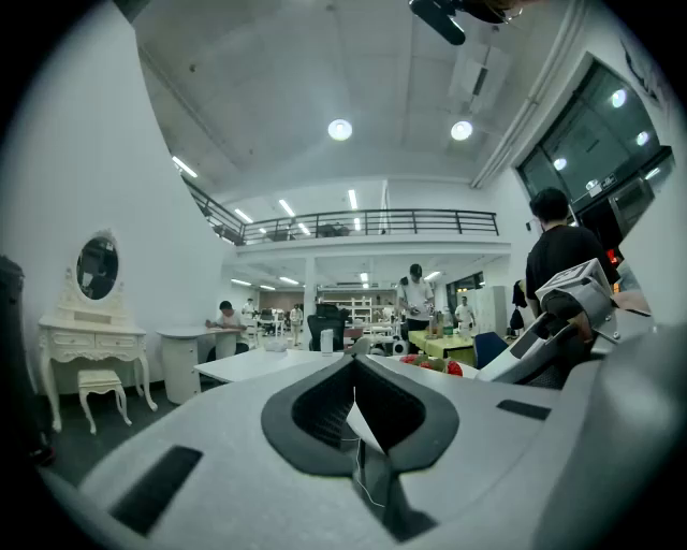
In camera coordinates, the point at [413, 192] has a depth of 15.0 feet.
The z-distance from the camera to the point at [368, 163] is 15.2 feet.
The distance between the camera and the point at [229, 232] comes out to 14.5 feet.
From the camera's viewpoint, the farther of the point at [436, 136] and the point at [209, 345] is the point at [436, 136].
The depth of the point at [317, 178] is 15.9 feet.
